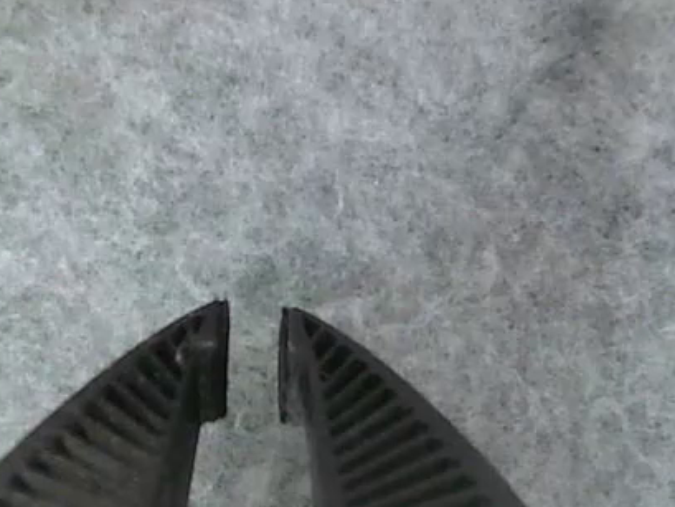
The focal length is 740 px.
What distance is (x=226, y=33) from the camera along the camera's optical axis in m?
0.150

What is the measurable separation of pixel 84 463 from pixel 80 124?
0.257 ft

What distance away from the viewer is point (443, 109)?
0.514 feet

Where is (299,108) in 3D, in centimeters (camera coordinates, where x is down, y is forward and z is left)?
(-3.0, 15.2, 0.8)

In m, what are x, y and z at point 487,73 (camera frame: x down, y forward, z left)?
(-0.038, 0.158, -0.032)

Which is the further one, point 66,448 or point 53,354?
point 53,354

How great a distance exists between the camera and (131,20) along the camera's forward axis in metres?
0.148

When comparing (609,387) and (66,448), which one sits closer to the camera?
(66,448)

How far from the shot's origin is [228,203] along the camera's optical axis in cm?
14.9

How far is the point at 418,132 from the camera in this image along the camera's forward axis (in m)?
0.156

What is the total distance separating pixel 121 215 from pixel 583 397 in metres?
0.101

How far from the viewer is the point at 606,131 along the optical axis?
16.2 cm

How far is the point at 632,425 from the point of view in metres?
0.158

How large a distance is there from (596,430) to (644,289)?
31 mm

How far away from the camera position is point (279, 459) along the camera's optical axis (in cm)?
14.8

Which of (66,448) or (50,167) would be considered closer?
(66,448)

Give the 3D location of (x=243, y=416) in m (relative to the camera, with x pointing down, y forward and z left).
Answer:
(0.032, 0.148, 0.019)

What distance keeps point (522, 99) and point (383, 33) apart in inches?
1.30

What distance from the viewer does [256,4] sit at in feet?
0.497

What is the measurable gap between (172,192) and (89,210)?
0.016m

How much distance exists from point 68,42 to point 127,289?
0.169ft
